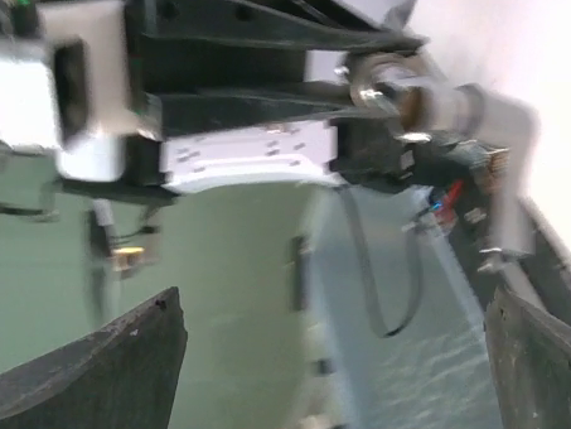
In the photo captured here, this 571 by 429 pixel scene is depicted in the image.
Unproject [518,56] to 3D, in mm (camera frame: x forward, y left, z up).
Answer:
(519, -230, 156)

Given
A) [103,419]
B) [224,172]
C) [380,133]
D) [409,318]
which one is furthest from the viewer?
[409,318]

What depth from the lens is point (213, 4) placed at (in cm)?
23.9

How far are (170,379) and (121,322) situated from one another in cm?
2.6

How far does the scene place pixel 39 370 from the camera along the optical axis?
0.308 ft

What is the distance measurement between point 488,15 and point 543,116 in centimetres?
15.7

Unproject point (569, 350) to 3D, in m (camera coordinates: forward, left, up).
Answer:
(0.093, -0.052, -0.025)

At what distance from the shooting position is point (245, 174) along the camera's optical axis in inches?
22.82

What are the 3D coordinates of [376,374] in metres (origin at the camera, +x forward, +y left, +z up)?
(0.755, -0.130, -0.227)

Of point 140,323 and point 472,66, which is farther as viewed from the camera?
point 472,66

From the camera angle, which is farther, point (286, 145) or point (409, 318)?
point (409, 318)

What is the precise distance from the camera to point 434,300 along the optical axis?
62.4 centimetres

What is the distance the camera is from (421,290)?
65.5cm

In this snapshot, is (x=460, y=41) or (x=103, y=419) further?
(x=460, y=41)

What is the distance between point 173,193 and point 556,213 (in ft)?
1.31

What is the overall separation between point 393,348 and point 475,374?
0.18m

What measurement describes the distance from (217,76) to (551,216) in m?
0.34

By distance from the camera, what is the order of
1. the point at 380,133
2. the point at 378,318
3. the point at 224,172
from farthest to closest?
the point at 378,318 > the point at 224,172 > the point at 380,133

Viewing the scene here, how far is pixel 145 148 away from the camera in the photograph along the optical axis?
0.61m

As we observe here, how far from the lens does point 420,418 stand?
634mm

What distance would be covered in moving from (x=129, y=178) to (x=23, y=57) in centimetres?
41.2

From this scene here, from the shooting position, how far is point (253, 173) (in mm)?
574

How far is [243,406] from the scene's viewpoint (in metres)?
2.01
